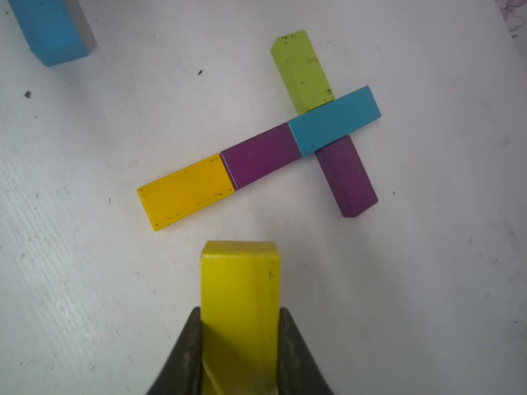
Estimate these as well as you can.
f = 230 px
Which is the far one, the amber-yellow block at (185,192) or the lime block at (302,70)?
The farther one is the lime block.

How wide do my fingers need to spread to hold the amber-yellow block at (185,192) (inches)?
Roughly 1.1 in.

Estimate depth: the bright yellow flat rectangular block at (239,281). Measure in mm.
It's about 81 mm away.

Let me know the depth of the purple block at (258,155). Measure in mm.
Estimated at 174 mm.

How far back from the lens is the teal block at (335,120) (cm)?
Roughly 19.5 cm.

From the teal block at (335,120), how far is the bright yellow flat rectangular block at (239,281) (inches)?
Best guess: 6.5 in.

